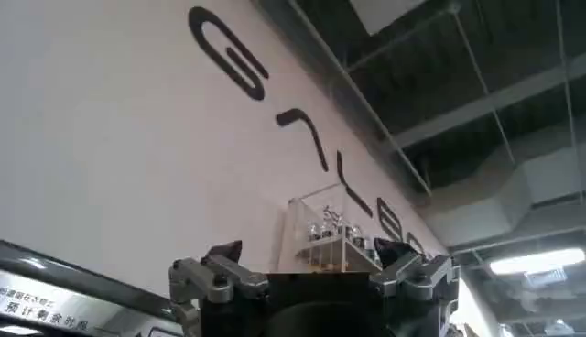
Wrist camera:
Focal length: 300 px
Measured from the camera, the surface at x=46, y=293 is 14 cm away.
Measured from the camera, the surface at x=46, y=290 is 14 cm away.
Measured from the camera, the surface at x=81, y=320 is 15 cm away.
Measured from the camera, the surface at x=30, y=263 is 14 cm away.
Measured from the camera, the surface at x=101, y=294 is 16 cm away.
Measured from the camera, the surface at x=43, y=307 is 14 cm away.
